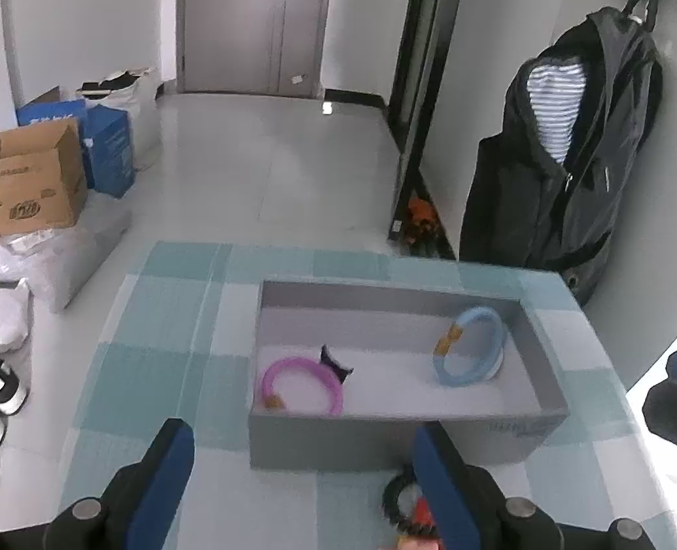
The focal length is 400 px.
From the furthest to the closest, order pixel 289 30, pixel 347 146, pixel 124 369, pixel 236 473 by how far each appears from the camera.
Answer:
pixel 289 30 > pixel 347 146 > pixel 124 369 > pixel 236 473

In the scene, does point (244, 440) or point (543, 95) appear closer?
point (244, 440)

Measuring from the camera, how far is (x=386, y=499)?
0.628 ft

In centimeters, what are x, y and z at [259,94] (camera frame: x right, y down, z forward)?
(-45.0, -110.7, 224.2)

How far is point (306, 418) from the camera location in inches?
6.78

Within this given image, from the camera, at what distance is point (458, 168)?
3.575 ft

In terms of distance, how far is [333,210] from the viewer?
4.163 feet

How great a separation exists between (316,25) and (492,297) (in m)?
2.259

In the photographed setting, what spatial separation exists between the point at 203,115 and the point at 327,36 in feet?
2.790

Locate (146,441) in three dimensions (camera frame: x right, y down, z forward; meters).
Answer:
(-0.113, 0.096, 0.204)

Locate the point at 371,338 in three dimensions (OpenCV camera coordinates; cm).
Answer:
(2.3, 4.4, 28.0)

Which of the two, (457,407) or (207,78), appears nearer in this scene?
(457,407)

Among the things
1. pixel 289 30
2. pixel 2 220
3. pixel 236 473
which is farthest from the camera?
pixel 289 30

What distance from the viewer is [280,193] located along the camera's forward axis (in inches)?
51.46

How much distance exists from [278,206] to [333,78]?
135.8cm

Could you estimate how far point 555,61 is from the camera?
36.2 cm

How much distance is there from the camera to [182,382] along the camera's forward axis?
24.2 centimetres

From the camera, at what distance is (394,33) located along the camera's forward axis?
6.504ft

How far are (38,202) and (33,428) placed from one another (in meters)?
0.526

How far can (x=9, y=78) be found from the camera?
2.543 feet

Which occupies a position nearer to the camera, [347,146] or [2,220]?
[2,220]

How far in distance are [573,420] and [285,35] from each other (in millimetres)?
2348

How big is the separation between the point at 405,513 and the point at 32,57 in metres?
1.449
